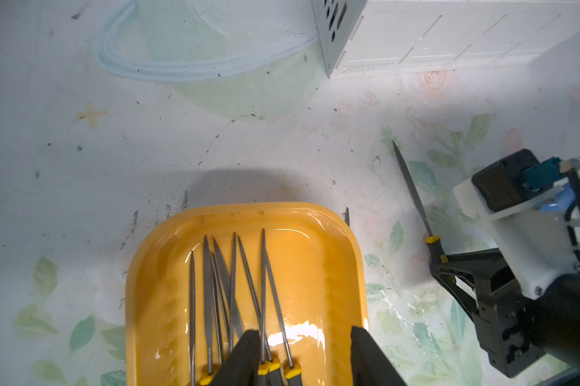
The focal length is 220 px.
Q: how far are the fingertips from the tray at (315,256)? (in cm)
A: 13.8 cm
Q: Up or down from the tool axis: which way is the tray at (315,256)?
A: Down
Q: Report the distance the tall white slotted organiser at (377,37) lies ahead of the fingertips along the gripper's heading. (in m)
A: 0.191 m
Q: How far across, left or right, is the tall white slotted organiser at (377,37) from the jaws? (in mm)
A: Right by 69 mm
